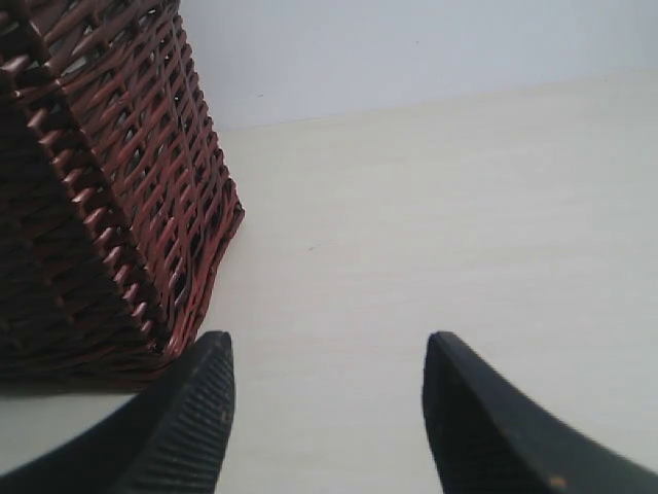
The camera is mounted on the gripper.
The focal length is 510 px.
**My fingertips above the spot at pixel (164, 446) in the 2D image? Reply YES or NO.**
YES

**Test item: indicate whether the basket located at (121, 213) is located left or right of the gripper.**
left

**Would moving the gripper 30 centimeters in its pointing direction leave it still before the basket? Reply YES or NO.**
NO

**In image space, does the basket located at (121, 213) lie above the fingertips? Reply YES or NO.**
YES

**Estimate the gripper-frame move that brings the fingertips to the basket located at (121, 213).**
12.1 centimeters to the left / 2.4 centimeters down / 18.6 centimeters forward

